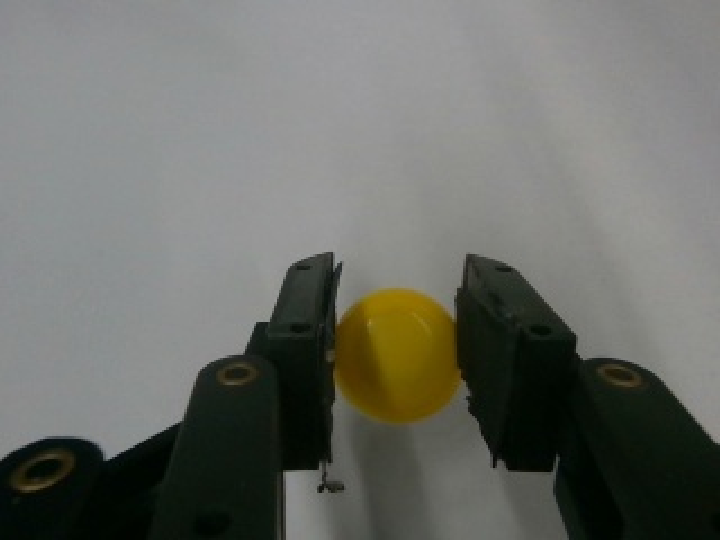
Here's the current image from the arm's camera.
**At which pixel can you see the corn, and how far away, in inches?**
I can't spot any corn.

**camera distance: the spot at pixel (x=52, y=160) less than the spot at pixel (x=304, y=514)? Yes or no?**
no

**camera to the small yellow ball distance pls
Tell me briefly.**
It's 3.3 inches away.

